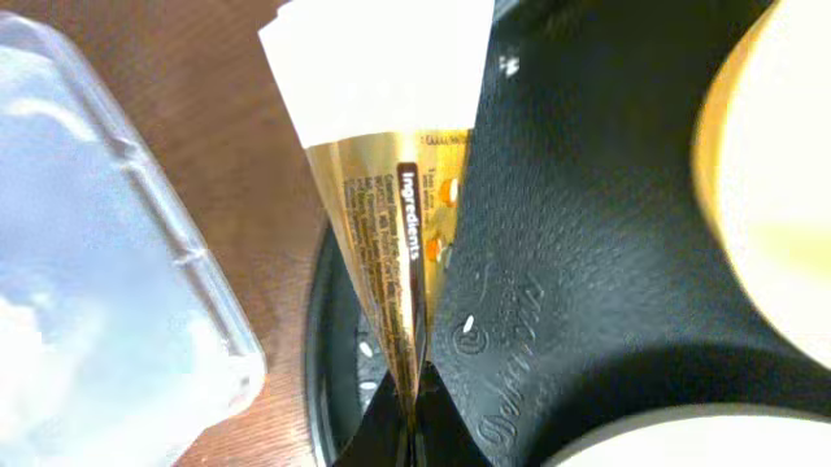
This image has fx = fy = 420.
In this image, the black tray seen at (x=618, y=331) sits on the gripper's right.
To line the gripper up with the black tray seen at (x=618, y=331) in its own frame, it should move 7 cm to the right and 3 cm down.
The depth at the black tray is 15 cm.
